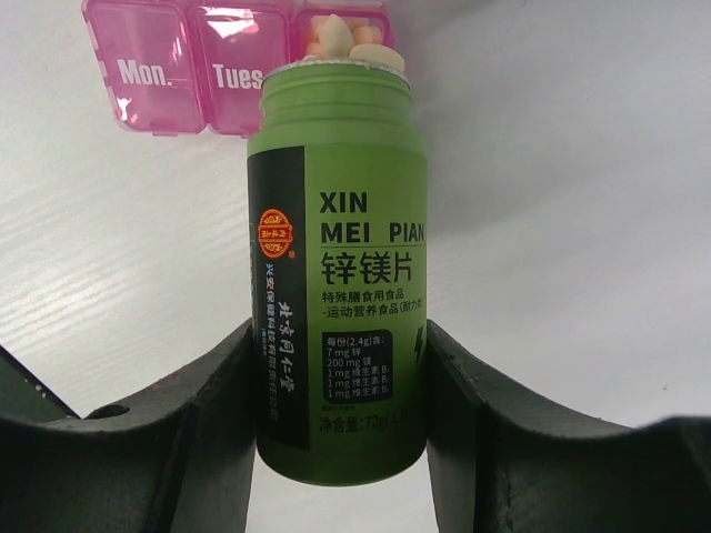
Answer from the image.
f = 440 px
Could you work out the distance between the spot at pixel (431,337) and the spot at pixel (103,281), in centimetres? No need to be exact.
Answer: That's roughly 15 centimetres.
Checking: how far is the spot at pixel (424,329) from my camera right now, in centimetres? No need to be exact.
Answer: 12 centimetres, roughly.
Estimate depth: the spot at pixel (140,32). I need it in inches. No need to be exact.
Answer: 5 inches from the camera.
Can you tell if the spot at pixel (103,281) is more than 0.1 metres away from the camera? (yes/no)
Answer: yes
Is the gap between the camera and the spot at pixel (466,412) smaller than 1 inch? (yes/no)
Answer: no
